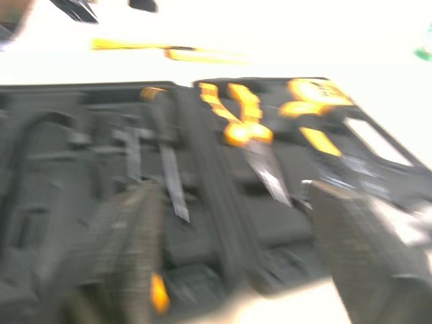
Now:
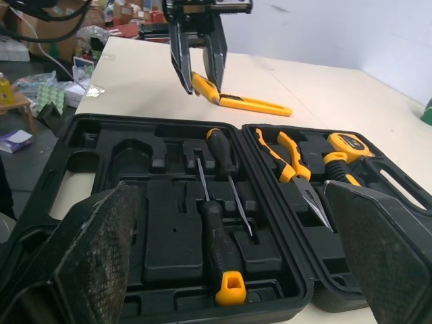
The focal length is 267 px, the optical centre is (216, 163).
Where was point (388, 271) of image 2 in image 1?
on the gripper
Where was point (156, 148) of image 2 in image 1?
[78, 120]
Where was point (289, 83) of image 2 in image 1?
[257, 27]
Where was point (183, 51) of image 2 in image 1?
out of view
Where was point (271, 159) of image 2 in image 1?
[220, 120]
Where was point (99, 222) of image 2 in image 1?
on the gripper
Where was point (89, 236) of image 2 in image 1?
on the gripper
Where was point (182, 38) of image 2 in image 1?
out of view
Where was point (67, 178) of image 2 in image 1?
out of view
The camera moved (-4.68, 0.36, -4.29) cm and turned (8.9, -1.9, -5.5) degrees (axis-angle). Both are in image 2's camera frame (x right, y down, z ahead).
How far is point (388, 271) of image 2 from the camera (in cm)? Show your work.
Same point in image 1: it moves with the camera, so can't triangulate
Depth ≈ 6.5 cm
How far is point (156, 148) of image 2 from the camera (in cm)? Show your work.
Same point in image 1: (78, 120)
Lens distortion: small
Without the rotation = (78, 120) rotated by (-8.9, 1.9, 5.5) degrees = (94, 150)
Shift in x = 94 - 156 = -62 px
Pixels from centre = 94 - 216 = -122 px
Depth = (focal length × move right - pixels from centre × move ahead) / shift = (267 × (-4.68) - (-122) × (-4.29)) / (-62) = (-1249.56 - 523.38) / (-62) = -1772.94 / (-62) = 28.6 cm
